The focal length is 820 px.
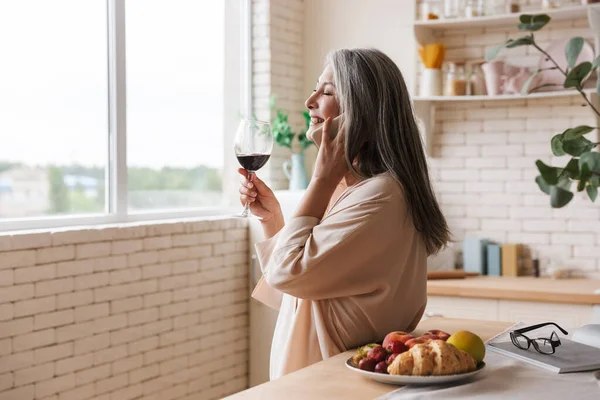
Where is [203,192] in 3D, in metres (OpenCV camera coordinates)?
(-0.57, -0.04, 4.80)

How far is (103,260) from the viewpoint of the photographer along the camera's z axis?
3768mm

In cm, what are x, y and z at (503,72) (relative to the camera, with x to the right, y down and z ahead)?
(114, -71, 455)

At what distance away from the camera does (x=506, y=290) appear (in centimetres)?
404

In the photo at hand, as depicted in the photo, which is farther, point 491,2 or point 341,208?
point 491,2

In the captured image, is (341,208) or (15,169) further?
(15,169)

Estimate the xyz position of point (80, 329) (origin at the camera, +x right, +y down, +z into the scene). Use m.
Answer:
(-0.98, 0.58, 3.65)

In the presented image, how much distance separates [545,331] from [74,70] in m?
2.54

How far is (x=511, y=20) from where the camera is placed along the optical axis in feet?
14.9

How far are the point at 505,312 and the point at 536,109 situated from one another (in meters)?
1.27

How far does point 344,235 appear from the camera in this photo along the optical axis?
6.48 feet

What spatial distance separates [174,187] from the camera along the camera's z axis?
4566 millimetres

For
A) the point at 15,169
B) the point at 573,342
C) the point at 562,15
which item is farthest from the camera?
the point at 562,15

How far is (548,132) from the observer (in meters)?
4.62

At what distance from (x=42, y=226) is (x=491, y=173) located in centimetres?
254

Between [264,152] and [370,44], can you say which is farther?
[370,44]

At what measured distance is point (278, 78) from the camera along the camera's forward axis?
5098mm

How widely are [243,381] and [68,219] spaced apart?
1.59 meters

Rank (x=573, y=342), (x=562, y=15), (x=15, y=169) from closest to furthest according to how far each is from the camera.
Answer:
(x=573, y=342) → (x=15, y=169) → (x=562, y=15)

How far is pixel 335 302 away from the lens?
209cm

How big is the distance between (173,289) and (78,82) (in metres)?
1.15

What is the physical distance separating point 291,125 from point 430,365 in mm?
3653

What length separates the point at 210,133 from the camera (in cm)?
483
